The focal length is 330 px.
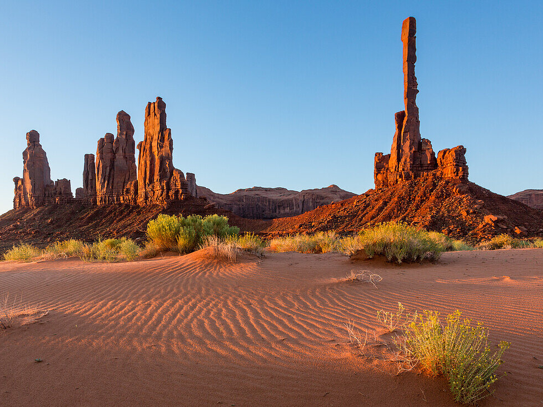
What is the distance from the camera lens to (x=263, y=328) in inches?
161

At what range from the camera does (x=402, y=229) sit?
9773 millimetres

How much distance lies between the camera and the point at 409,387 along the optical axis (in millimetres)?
2655

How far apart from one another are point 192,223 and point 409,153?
92.4 ft

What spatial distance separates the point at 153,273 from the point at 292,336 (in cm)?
511

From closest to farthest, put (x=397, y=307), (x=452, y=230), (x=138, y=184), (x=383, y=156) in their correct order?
(x=397, y=307), (x=452, y=230), (x=383, y=156), (x=138, y=184)

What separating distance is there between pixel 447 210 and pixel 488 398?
27.9 metres

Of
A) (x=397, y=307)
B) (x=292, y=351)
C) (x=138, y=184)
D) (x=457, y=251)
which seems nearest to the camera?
(x=292, y=351)

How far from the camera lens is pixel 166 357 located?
10.8 feet

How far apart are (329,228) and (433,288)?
2443cm

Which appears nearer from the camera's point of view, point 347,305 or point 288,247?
point 347,305

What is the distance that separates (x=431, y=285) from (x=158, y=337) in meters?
4.89

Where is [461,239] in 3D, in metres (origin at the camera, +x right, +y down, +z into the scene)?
(12.08, 2.32, 21.61)

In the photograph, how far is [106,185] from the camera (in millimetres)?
50471

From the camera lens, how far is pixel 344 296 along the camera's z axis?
5.60 m

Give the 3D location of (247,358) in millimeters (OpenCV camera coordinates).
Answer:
(-242, 1525, 3235)

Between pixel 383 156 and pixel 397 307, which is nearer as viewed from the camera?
pixel 397 307

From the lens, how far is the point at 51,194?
57.1 metres

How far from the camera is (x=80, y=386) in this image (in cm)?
273

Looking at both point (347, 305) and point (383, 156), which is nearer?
point (347, 305)

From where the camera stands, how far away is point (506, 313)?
435 centimetres

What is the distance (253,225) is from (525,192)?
52876 millimetres

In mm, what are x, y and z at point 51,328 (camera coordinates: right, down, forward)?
(-2780, 1591, 4095)
